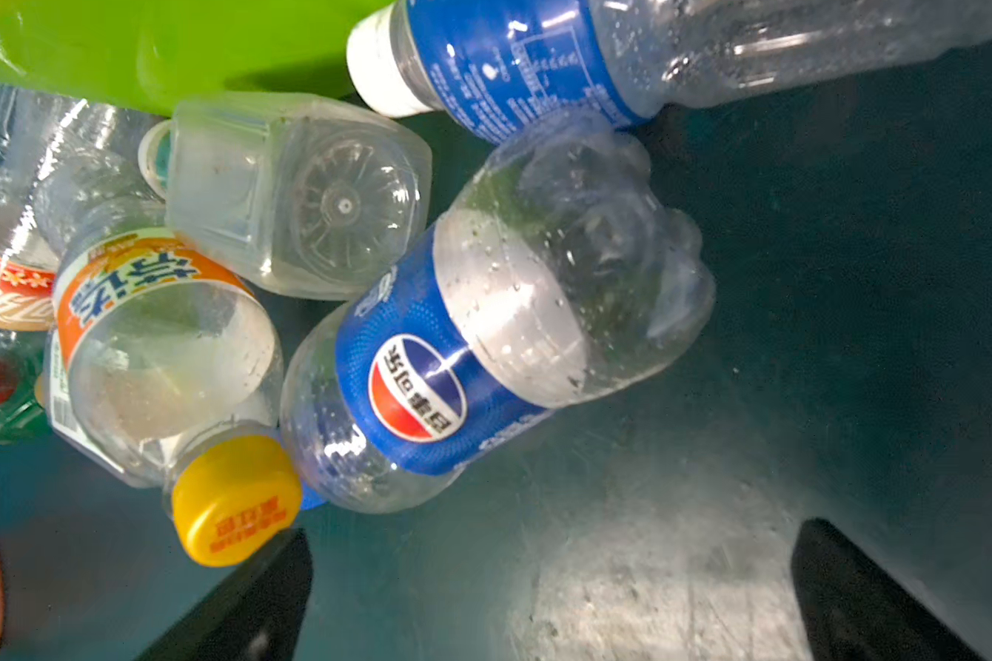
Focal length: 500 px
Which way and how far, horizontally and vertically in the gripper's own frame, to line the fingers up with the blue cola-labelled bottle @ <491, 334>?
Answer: Shift 0.8 cm to the left and 2.8 cm up.
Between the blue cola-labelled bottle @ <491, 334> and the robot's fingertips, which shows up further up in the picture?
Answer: The blue cola-labelled bottle @ <491, 334> is further up in the picture.
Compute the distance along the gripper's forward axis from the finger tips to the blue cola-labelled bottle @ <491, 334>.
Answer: 2.7 cm more.
